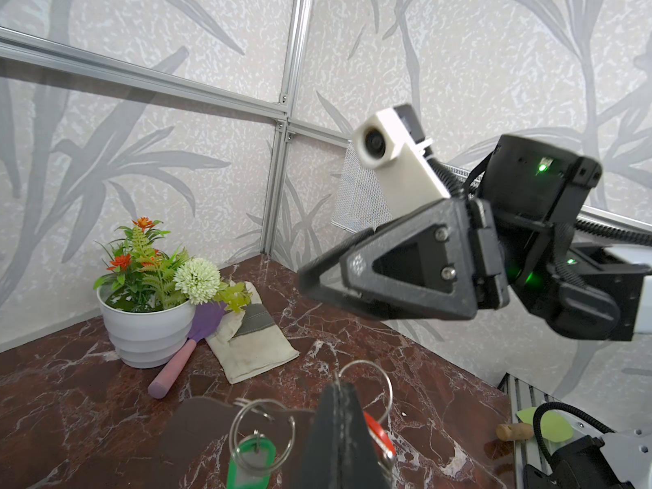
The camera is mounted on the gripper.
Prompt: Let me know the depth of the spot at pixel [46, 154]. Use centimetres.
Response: Around 42.1 centimetres.

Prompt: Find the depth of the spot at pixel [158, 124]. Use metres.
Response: It's about 0.529 metres away.

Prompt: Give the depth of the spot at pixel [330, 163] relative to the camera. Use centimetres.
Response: Its depth is about 74.2 centimetres.

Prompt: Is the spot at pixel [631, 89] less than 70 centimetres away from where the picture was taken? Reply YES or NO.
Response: YES

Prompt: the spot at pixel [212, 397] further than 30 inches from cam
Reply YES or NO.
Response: NO

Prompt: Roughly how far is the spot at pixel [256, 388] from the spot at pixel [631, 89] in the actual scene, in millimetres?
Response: I get 767 millimetres.

